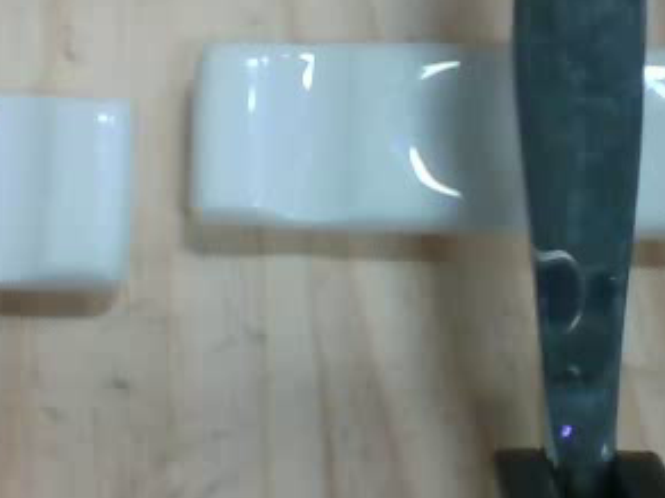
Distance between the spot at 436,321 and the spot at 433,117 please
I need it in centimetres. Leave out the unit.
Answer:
3.6
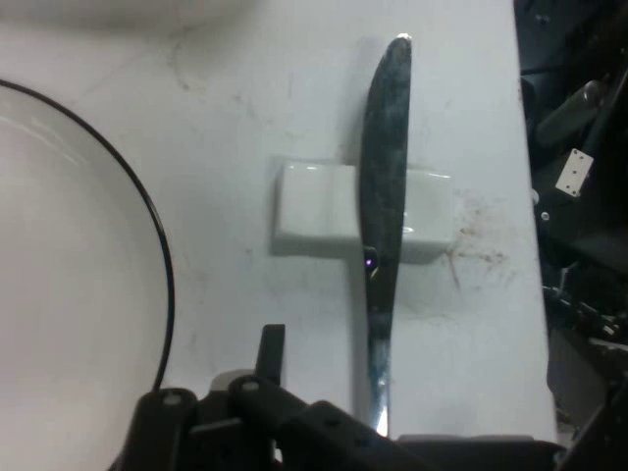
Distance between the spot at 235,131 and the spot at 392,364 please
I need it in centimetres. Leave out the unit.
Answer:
11.8
